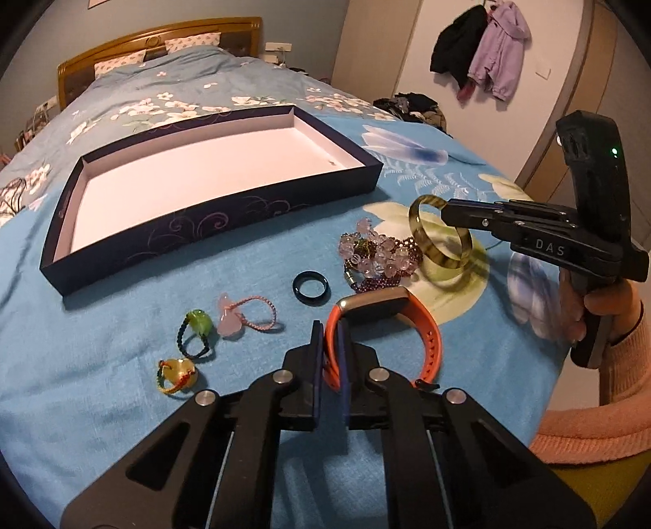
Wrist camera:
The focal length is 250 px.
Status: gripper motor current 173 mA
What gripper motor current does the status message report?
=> The status message reports a gripper motor current of 173 mA.
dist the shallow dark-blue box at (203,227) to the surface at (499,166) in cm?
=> 167.8
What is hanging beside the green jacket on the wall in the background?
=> The garment hanging beside the purple jacket is black, and no green jacket is hanging there.
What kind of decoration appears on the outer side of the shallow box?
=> The outer side of the box is decorated with swirling, scroll-like lines.
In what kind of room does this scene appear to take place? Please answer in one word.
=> Bedroom
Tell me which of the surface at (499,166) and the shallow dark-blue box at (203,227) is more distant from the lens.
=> surface at (499,166)
